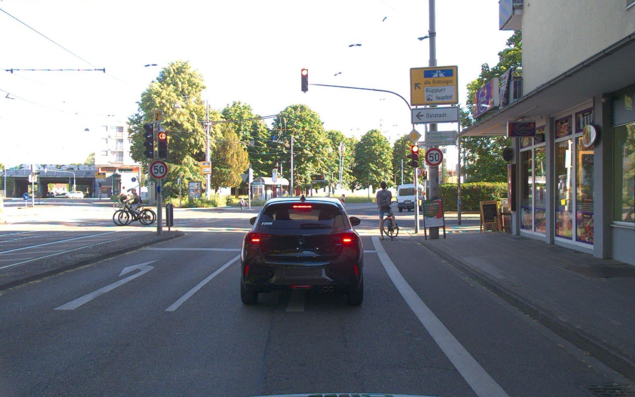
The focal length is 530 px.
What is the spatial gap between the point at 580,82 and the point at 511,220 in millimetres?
9192

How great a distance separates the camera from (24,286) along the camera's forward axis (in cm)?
851

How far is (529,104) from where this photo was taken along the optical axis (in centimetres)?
1200

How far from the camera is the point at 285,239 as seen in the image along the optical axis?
6.92m

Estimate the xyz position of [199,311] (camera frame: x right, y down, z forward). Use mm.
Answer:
(-1588, 1431, 6904)

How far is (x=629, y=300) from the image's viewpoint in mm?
6832

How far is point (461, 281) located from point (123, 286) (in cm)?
567

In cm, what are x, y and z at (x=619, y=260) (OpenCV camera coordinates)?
(563, 119, 1013)

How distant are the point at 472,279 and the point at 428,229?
43.1ft

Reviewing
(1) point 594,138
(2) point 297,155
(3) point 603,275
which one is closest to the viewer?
(3) point 603,275

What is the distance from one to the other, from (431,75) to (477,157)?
25.9 meters

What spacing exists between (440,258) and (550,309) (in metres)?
5.96

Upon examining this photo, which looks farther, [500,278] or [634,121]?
[634,121]

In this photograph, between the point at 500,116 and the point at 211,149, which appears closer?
the point at 500,116

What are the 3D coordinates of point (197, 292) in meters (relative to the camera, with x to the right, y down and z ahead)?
(-1.92, 1.42, 8.18)

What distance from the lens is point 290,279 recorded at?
6819 millimetres

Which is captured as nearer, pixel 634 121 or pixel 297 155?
pixel 634 121

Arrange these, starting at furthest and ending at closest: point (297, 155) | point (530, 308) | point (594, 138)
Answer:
point (297, 155), point (594, 138), point (530, 308)

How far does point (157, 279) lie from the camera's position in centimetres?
927

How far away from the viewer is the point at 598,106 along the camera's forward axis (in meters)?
10.9

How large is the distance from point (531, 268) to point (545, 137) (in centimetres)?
597

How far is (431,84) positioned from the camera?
17495 millimetres

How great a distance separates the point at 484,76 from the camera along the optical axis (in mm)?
22244
